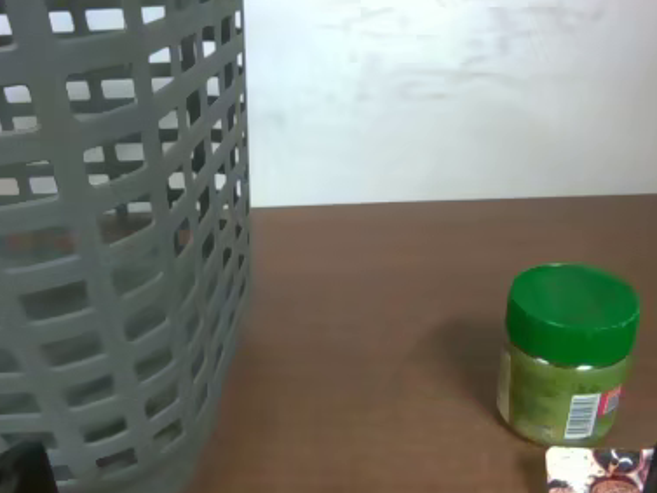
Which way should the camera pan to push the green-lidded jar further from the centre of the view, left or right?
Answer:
left
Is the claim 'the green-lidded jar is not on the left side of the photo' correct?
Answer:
yes
